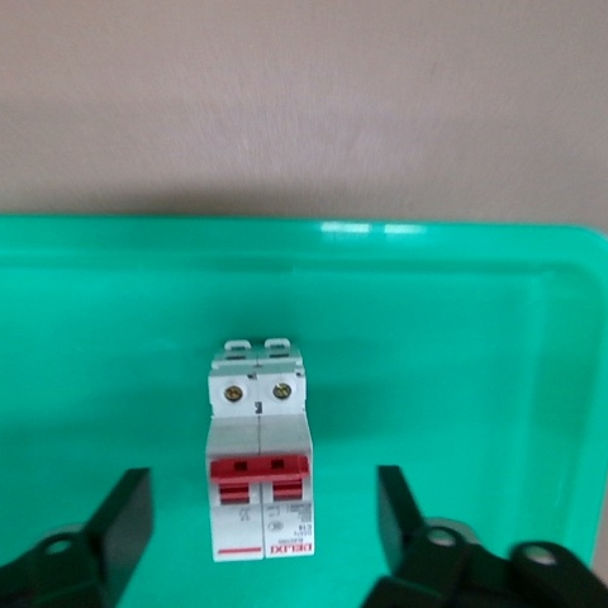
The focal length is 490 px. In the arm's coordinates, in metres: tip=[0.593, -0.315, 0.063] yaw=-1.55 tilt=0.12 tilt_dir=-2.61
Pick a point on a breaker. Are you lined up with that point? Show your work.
Breaker: at (259, 466)
Spot straight below the gripper: (263, 484)
Offset right in the image ≈ -0.001 m
Offset up in the image ≈ 0.007 m
Image right, in the arm's axes = (cos(yaw), sin(yaw)) = (cos(-1.55), sin(-1.55)) = (0.021, -1.000)
Image up, in the arm's axes = (-sin(yaw), cos(yaw)) = (1.000, 0.021)
Move = offset right * image right + offset up * image up = -0.001 * (0.021, -1.000) + 0.007 * (1.000, 0.021) = (0.007, 0.001) m
Goal = tip + move = (0.593, -0.315) + (0.007, 0.001) = (0.600, -0.314) m
Length of the move = sqrt(0.007^2 + 0.001^2) = 0.007 m
Lined up (within 0.02 m)? 0.007 < 0.02, so yes
